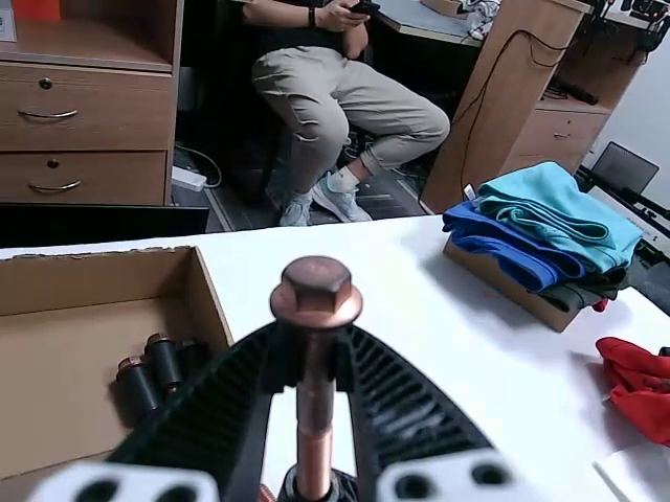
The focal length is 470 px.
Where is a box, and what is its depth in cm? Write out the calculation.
Pixel: (483, 266)
Opposite edges: (446, 246), (570, 322)
Size in the image = sqrt((570 - 446)**2 + (322 - 246)**2) = 145 px
Real size ~ 14.7 cm
Depth = focal length * real size / size in the image = 470 * 14.7 / 145 = 47.6 cm
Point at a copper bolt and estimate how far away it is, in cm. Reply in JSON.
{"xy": [317, 300], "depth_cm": 11.0}
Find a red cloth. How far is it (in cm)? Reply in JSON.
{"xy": [639, 373], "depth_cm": 40.5}
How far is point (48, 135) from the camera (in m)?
1.026
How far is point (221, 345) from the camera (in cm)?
31.2
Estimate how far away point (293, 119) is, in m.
1.394
